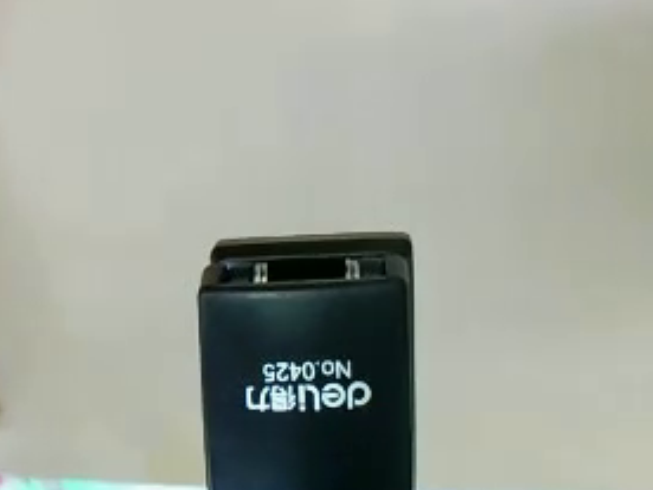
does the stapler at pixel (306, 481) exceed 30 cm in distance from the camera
No
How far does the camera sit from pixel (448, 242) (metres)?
Around 0.369 m.
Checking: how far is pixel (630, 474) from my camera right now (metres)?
Roughly 0.382 m.
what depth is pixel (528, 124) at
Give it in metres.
It's roughly 0.336 m from the lens.
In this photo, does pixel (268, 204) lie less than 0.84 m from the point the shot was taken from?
Yes
